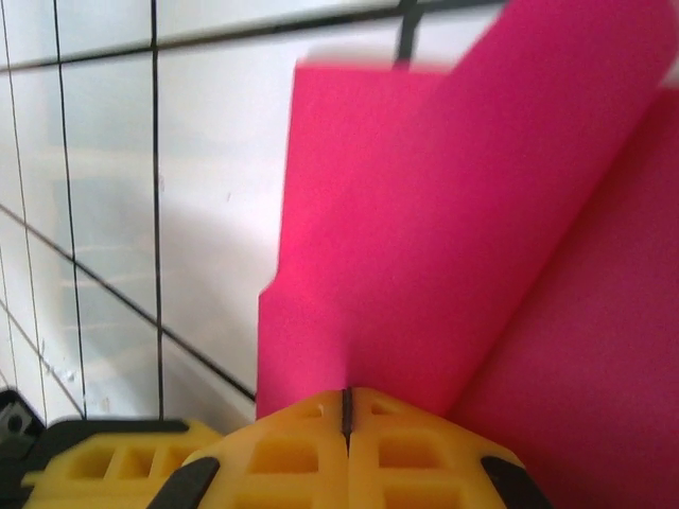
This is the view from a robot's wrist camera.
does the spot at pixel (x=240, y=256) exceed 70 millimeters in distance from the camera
yes
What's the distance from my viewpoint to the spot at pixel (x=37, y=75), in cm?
22.5 centimeters
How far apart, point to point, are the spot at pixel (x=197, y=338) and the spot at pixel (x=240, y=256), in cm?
4.2 centimeters
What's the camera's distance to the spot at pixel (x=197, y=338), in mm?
143 millimeters
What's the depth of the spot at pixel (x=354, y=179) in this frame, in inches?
3.3 inches
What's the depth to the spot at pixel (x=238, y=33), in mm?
107 millimeters
